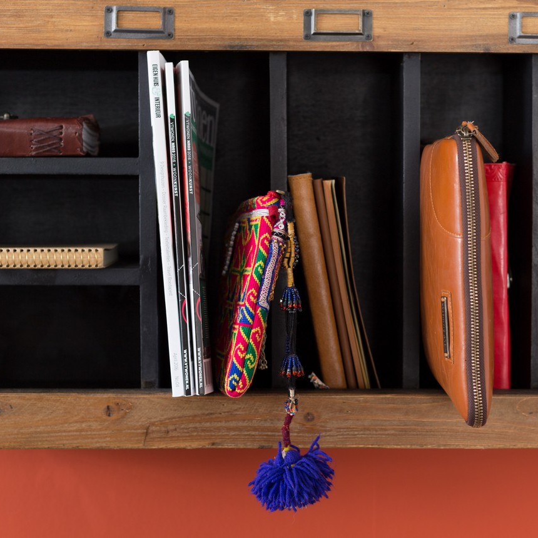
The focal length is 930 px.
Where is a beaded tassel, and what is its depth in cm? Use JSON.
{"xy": [289, 463], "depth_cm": 74.8}
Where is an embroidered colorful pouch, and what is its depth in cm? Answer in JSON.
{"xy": [248, 289], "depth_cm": 74.8}
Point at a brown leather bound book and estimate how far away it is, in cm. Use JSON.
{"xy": [317, 281], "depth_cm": 81.8}
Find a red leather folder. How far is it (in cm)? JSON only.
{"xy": [500, 265], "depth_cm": 81.6}
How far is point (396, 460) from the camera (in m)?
0.959
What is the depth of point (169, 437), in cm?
80.5
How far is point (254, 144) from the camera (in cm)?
92.1
